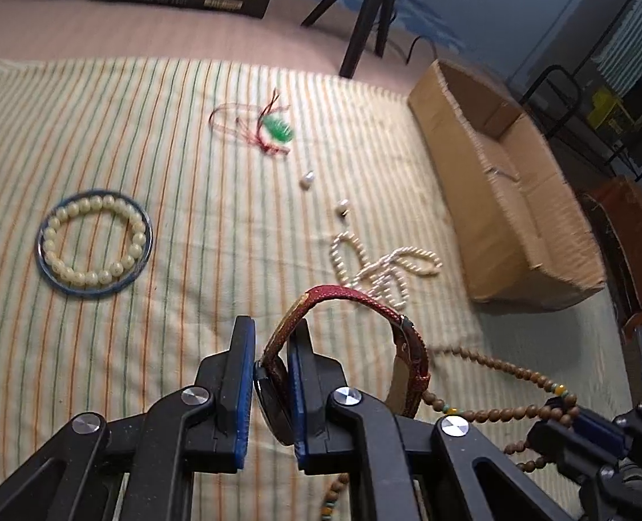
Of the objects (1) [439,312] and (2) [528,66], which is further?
(2) [528,66]

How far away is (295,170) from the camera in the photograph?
250mm

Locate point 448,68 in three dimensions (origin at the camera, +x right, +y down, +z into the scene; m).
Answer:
(0.152, -0.211, 0.337)

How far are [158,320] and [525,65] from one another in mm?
2421

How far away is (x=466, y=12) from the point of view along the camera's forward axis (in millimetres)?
1427

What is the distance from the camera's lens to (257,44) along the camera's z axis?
326 millimetres

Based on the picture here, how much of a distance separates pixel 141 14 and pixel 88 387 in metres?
0.39

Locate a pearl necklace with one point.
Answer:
[382,267]

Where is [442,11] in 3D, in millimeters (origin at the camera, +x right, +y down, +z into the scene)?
(696, -1269, 1427)

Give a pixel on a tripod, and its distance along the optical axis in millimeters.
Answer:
(370, 5), 311 millimeters

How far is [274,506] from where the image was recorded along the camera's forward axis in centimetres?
14.7

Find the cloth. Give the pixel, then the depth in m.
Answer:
[496,381], 0.237 m

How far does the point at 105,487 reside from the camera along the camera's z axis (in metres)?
0.05

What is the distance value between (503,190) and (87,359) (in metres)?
0.41

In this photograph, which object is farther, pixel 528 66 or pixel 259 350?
pixel 528 66

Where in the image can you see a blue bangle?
(95, 244)

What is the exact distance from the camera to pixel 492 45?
63.15 inches

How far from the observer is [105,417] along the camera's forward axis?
13.3cm

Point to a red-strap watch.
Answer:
[404,336]

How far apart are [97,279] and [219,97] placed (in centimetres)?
18.0

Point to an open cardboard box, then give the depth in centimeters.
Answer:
(501,199), 22.6 centimeters

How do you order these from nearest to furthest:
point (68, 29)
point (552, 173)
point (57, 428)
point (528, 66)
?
point (57, 428)
point (68, 29)
point (552, 173)
point (528, 66)

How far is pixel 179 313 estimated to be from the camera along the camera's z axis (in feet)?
0.56
